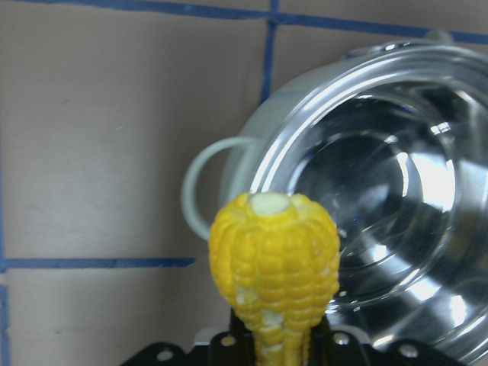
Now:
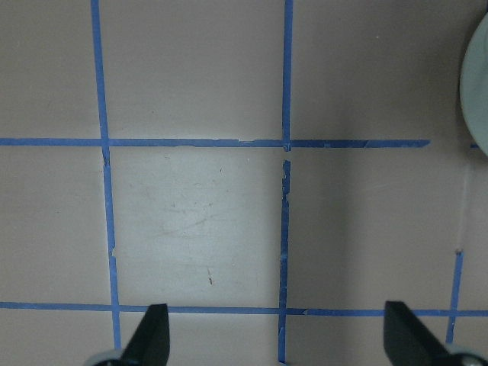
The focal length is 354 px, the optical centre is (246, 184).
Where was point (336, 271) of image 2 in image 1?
out of view
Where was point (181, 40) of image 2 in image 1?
out of view
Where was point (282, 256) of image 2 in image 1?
out of view
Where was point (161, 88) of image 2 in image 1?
out of view
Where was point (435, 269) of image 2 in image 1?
out of view
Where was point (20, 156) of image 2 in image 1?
out of view
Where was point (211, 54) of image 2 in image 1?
out of view
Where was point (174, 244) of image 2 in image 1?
out of view
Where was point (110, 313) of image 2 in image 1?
out of view
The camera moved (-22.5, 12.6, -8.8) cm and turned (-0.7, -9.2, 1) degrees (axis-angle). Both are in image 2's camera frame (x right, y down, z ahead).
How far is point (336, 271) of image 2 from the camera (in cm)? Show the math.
In image 1: out of view, so can't triangulate
Estimated depth ≈ 49.0 cm
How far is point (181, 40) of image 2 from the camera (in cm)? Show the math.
In image 1: out of view, so can't triangulate
Estimated depth ≈ 43.9 cm
